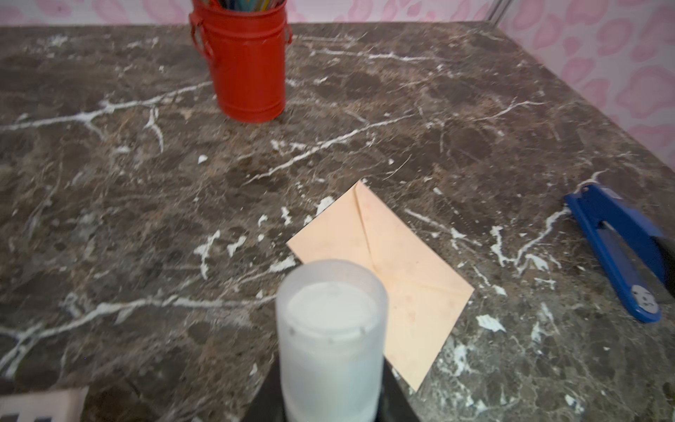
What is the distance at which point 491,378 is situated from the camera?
203 mm

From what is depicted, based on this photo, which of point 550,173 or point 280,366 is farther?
point 550,173

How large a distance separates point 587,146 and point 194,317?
0.620 metres

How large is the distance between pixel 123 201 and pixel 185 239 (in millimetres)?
75

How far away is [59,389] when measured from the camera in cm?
15.9

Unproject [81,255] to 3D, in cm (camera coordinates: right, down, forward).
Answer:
(-21.1, 3.6, 20.1)

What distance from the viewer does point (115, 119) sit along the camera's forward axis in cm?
27.7

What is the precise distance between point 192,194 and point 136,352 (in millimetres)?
133

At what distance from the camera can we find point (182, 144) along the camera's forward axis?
0.900 ft

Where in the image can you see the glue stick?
(330, 339)

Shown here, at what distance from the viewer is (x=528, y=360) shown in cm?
21.6

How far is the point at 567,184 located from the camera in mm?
345

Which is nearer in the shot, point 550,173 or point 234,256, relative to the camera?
point 234,256

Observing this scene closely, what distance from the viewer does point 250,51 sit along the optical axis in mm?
240

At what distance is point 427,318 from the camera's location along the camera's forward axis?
21.7cm

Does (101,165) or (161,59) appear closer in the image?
(101,165)

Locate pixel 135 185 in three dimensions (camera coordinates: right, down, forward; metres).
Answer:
(-0.196, -0.024, 0.240)

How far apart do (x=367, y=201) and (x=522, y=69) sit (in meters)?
0.530
